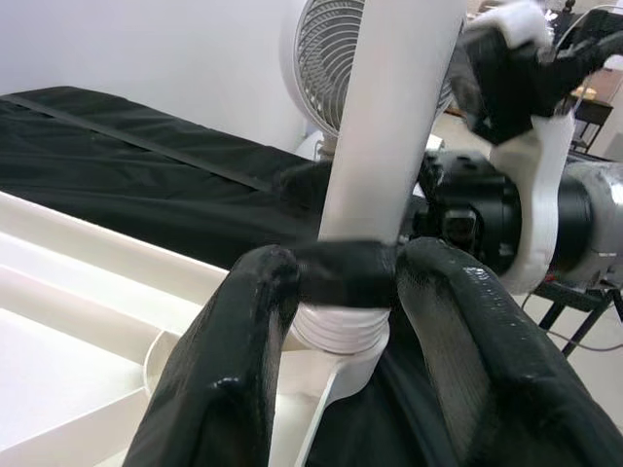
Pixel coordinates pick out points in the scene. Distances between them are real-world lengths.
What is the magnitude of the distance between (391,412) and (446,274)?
0.167 m

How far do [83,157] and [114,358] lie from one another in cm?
25.0

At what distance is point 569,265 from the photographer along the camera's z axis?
16.7cm

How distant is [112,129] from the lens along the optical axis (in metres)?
0.441

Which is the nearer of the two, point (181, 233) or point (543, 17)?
point (543, 17)

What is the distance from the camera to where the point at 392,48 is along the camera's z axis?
0.149m

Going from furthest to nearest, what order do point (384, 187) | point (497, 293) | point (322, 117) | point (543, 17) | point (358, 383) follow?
point (322, 117) > point (358, 383) > point (384, 187) > point (543, 17) > point (497, 293)

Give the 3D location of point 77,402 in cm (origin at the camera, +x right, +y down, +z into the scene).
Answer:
(-11.2, 8.2, 18.2)

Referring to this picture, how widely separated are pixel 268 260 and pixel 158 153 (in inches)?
14.62

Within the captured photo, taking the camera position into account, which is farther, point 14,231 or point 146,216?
point 146,216

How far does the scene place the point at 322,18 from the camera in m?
0.510

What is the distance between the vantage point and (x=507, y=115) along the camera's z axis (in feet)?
0.479

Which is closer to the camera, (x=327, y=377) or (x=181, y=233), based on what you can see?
(x=327, y=377)

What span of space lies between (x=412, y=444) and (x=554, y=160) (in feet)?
0.503

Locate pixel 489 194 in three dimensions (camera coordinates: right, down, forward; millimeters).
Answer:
(73, -15, 160)

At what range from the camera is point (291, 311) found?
0.091m

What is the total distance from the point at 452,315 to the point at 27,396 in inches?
8.03

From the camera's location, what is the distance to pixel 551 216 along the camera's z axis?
153 millimetres

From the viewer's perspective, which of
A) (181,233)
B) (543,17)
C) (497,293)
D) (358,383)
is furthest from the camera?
(181,233)

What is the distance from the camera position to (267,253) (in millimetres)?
91

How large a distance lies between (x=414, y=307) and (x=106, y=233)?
0.719ft

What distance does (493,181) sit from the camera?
0.529 feet

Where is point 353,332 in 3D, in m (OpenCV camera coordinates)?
(0.021, 0.051, 0.196)
